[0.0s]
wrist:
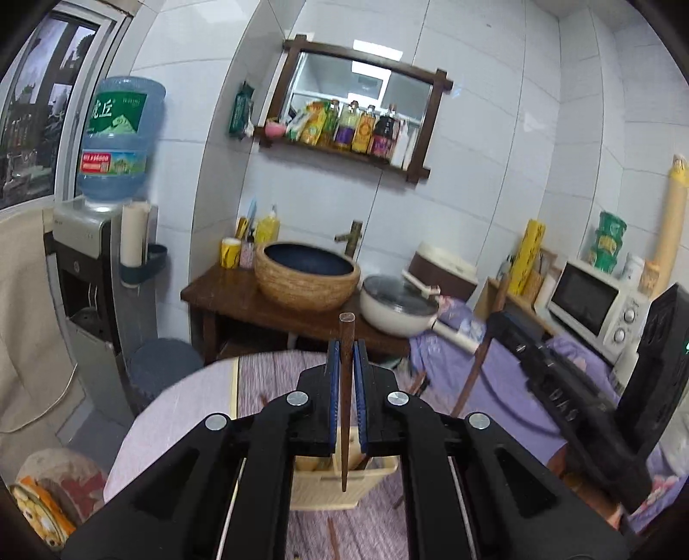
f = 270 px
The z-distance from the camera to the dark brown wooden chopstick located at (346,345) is 117 millimetres.
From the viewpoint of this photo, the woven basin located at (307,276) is 792 millimetres away.
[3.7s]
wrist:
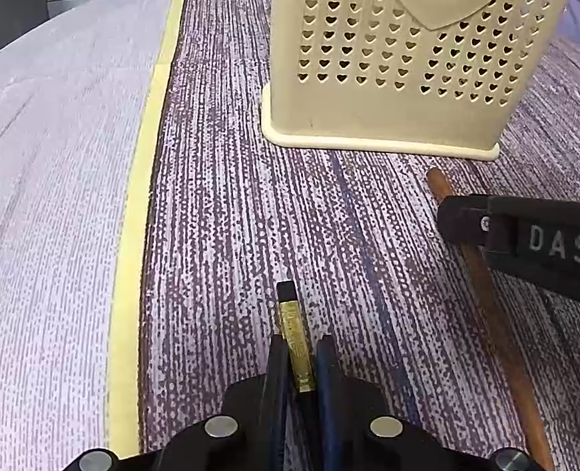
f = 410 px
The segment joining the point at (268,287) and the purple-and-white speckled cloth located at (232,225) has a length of 32 millimetres.
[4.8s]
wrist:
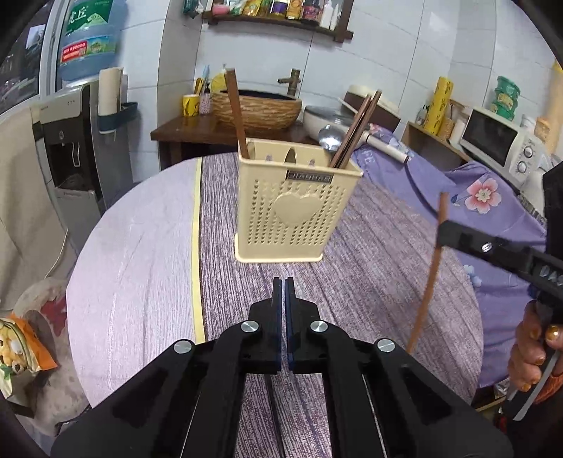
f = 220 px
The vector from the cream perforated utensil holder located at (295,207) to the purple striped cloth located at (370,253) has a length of 199 millimetres.
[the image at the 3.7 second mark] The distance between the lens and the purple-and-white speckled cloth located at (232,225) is 163 millimetres.
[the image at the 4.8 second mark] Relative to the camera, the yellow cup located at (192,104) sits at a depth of 875 millimetres.
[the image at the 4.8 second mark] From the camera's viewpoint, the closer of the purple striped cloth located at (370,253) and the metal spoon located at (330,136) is the metal spoon.
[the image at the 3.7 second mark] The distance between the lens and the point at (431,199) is 183 millimetres.
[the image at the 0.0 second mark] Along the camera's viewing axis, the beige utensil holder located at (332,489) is 258 millimetres out.
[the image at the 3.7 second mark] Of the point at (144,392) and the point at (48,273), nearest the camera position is the point at (144,392).
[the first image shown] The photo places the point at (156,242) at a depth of 770 millimetres.
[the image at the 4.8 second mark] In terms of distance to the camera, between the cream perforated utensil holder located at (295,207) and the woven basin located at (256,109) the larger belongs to the woven basin.
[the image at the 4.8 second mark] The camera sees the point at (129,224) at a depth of 308 millimetres.
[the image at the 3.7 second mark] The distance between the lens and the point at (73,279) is 141 millimetres.
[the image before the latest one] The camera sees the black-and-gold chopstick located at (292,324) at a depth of 133 millimetres.
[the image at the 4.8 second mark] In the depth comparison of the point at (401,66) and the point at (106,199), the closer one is the point at (106,199).
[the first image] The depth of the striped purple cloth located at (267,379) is 536 millimetres.
